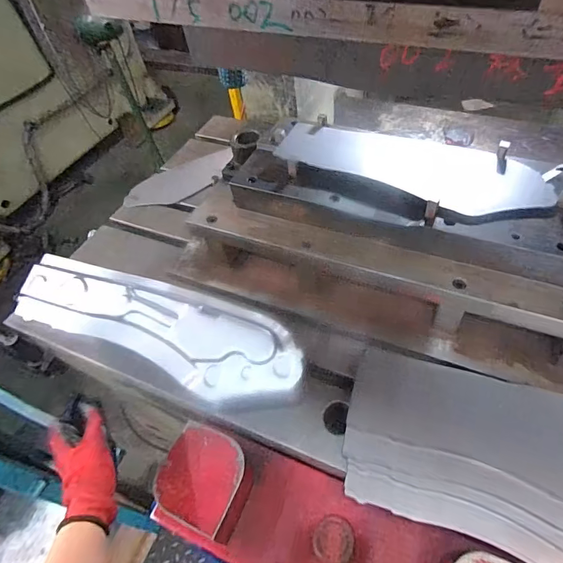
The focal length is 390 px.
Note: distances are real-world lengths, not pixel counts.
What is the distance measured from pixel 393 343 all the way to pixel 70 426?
0.500 metres

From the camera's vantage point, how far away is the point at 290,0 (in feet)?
1.148

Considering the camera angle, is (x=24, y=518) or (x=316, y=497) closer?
(x=316, y=497)

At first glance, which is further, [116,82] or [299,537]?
[116,82]

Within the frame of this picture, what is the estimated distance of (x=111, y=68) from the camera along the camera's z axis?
2092 millimetres

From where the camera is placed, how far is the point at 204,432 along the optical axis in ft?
2.081

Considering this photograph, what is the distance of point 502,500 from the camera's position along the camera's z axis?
21.76 inches

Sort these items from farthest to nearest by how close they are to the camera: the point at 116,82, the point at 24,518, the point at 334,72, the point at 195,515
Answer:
the point at 116,82 > the point at 24,518 > the point at 195,515 > the point at 334,72

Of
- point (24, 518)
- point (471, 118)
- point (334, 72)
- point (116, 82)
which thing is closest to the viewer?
point (334, 72)

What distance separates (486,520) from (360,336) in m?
0.316

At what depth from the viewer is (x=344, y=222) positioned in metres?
0.618

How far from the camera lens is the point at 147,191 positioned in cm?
108.0

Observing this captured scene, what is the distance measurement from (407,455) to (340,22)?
586mm

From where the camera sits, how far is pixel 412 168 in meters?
0.651

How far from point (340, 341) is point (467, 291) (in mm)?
245

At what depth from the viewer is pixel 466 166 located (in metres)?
0.626

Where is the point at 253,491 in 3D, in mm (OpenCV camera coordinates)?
(-42, 333, 652)

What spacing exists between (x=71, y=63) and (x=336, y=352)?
207.4 centimetres

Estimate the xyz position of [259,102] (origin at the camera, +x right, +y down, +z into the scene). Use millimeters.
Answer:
(-64, -543, 1140)

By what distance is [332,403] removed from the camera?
0.652 metres

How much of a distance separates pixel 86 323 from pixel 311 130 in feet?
1.663

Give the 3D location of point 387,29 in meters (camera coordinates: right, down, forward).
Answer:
(0.096, -0.229, 0.328)

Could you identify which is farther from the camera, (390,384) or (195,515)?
(390,384)
